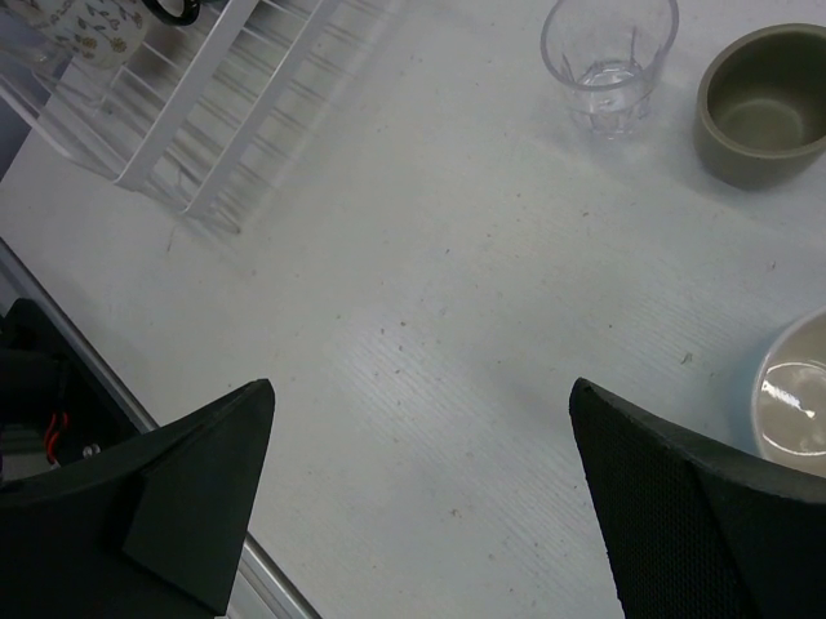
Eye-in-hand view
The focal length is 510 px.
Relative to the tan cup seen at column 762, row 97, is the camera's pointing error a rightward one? No
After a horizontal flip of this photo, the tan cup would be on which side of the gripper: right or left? Left
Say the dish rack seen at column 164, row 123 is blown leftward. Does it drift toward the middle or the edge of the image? The edge
